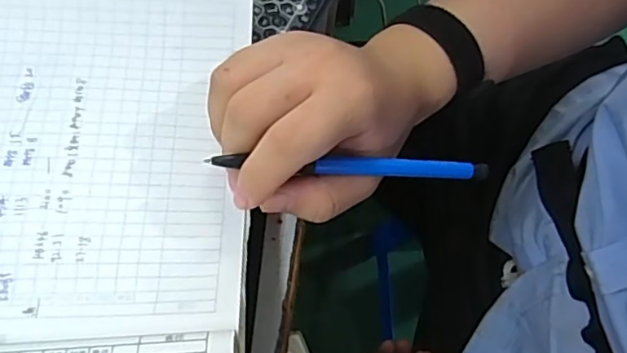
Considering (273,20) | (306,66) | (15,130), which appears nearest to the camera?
(306,66)

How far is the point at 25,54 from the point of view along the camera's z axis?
0.305 meters

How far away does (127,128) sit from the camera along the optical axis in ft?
0.961

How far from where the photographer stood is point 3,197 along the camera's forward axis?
278 mm

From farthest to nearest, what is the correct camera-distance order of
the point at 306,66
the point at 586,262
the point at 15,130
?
the point at 586,262, the point at 15,130, the point at 306,66

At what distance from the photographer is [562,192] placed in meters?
0.435

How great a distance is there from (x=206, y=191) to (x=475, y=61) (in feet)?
0.567

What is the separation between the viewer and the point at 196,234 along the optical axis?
10.91 inches

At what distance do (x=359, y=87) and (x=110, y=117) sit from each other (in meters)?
0.129

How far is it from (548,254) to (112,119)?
0.329m

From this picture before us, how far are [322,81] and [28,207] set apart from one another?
14.9 centimetres

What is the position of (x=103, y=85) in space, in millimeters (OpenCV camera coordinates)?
(-107, -47, 301)

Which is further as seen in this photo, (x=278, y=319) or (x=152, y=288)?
(x=278, y=319)

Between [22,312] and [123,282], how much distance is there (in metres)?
0.043

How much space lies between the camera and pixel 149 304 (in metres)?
0.262

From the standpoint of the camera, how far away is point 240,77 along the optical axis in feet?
0.840

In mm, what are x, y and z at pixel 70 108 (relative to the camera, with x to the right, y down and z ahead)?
(-120, -34, 295)

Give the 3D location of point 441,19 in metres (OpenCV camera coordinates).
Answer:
(0.076, -0.094, 0.336)

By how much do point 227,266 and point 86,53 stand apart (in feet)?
0.449

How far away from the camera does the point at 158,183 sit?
0.286m

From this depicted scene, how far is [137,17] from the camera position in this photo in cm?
31.1

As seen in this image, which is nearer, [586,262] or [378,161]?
[378,161]

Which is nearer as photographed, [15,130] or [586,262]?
[15,130]
